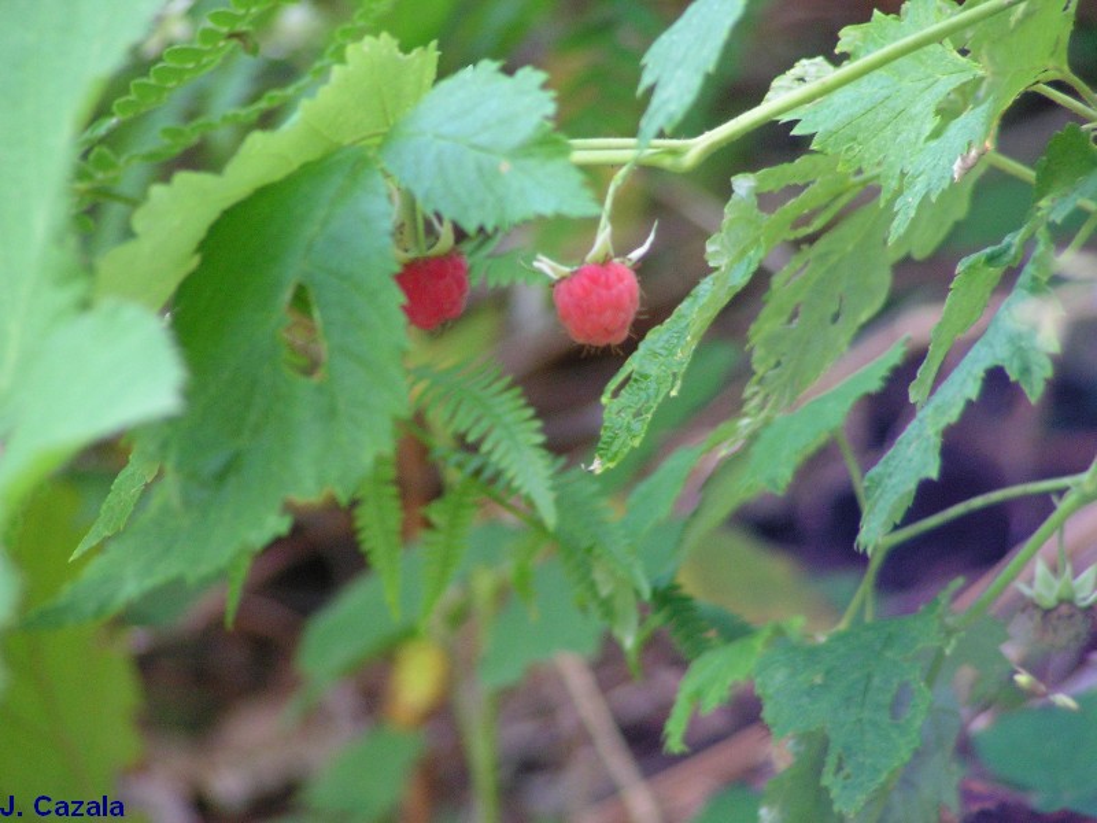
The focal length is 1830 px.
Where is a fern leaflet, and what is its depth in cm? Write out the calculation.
Location: (492, 427)
Edges: (427, 368), (556, 521)
Size in the image = √((556 - 427)² + (521 - 368)²) = 200 px
Actual size ≈ 3.5 cm
Distance = focal length · actual size / size in the image = 1830 · 3.5 / 200 = 32.0 cm
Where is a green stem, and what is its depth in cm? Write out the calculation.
Location: (937, 523)
Edges: (838, 624), (1082, 473)
Size in the image = √((1082 - 838)² + (624 - 473)²) = 287 px
Actual size ≈ 5.6 cm
Distance = focal length · actual size / size in the image = 1830 · 5.6 / 287 = 35.7 cm
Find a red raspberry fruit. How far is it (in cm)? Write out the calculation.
Location: (598, 303)
Edges: (565, 328), (634, 273)
Size in the image = √((634 - 565)² + (328 - 273)²) = 88 px
Actual size ≈ 1.5 cm
Distance = focal length · actual size / size in the image = 1830 · 1.5 / 88 = 31.2 cm
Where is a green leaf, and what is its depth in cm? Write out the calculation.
Location: (257, 384)
Edges: (100, 615), (372, 162)
Size in the image = √((372 - 100)² + (615 - 162)²) = 528 px
Actual size ≈ 7.7 cm
Distance = focal length · actual size / size in the image = 1830 · 7.7 / 528 = 26.7 cm
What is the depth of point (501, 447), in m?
0.32
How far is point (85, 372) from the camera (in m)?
0.23
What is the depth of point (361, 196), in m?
0.27
